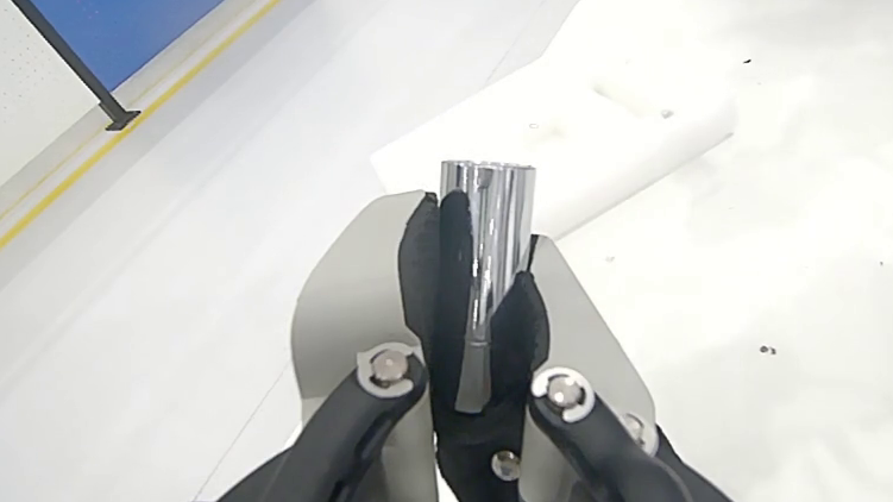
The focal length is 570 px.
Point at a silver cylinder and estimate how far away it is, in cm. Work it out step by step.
Position in the image: (497, 192)
Endpoints: (487, 163), (487, 401)
Size in pixels = 401 - 163 = 238 px
Actual size ≈ 4.5 cm
Depth = focal length * actual size / size in pixels = 570 * 4.5 / 238 = 10.8 cm
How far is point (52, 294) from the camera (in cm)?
189.1
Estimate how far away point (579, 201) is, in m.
0.48
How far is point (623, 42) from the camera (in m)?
0.67
